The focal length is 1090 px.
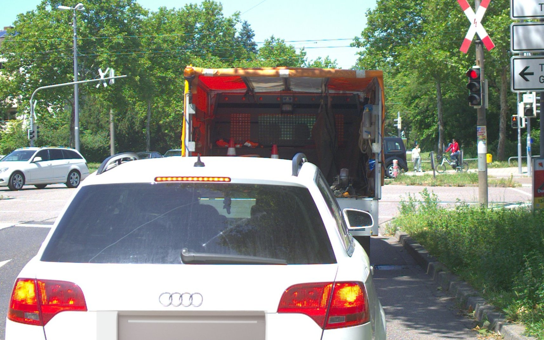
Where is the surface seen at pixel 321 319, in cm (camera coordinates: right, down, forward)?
(20, 60, 440)

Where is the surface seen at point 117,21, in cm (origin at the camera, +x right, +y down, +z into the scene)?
(-1086, -1036, 7635)

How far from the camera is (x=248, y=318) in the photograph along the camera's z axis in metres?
4.67

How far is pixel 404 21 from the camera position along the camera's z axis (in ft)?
238

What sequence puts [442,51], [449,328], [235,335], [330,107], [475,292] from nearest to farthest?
[235,335], [449,328], [475,292], [330,107], [442,51]

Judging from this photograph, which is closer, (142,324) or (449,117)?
(142,324)

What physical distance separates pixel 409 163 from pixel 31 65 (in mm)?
43633

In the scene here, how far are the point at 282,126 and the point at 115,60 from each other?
61899 mm

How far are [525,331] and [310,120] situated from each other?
709 centimetres

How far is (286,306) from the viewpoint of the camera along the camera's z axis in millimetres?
4324

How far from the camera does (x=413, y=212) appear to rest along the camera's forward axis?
67.0 ft

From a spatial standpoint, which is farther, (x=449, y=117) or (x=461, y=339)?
(x=449, y=117)

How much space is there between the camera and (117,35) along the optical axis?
75.9 metres

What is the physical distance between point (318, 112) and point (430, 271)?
292cm

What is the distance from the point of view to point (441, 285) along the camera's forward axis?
12026 millimetres

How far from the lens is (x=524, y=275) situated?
9817 millimetres

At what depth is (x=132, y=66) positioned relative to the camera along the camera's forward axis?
7595 cm

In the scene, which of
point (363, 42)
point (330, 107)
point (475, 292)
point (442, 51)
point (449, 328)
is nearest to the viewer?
point (449, 328)

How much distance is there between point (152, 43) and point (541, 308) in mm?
71383

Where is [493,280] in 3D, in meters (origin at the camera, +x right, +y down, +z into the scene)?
(2.20, 1.09, 10.83)

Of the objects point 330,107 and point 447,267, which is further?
point 330,107

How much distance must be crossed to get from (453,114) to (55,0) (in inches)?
1156

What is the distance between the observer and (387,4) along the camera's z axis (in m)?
68.4
